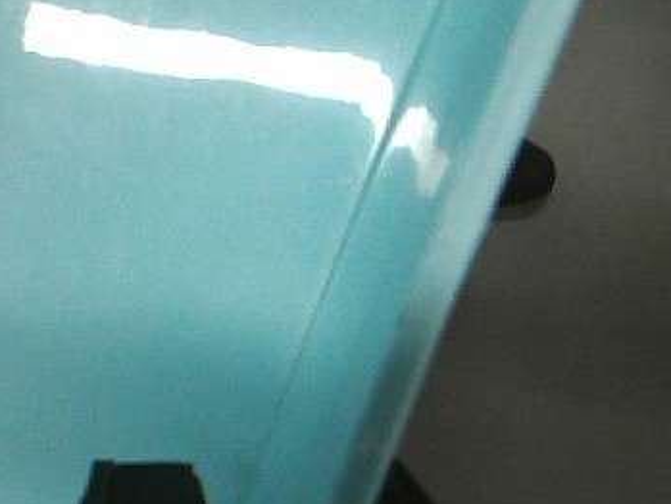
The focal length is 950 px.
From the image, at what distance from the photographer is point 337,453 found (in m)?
0.104

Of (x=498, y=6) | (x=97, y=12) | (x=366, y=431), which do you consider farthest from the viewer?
(x=97, y=12)

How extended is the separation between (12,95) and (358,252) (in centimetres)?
7.0

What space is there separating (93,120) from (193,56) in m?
0.022

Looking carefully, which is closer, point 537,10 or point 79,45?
point 537,10

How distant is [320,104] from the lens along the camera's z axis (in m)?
0.173

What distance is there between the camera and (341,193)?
0.584 ft

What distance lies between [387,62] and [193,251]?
0.049 m

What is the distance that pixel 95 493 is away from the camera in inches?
3.94

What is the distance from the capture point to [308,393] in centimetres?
16.6

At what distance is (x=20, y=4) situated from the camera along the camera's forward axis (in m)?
0.172

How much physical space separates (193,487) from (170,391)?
79 mm

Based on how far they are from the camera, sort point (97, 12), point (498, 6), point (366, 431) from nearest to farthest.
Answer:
1. point (366, 431)
2. point (498, 6)
3. point (97, 12)

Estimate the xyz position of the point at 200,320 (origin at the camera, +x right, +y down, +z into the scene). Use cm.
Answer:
(-2.5, 1.3, 17.7)

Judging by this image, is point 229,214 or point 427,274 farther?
point 229,214

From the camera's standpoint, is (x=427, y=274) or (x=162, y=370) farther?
(x=162, y=370)

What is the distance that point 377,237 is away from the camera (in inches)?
6.60

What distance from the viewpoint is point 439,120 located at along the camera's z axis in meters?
0.148

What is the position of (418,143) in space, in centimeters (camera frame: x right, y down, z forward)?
(1.4, -1.8, 16.1)

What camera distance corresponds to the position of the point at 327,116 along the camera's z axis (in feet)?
0.573

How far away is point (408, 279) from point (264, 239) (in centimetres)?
6.4

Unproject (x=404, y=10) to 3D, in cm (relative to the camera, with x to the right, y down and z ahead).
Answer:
(1.2, -4.3, 17.4)

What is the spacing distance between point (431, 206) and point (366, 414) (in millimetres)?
32
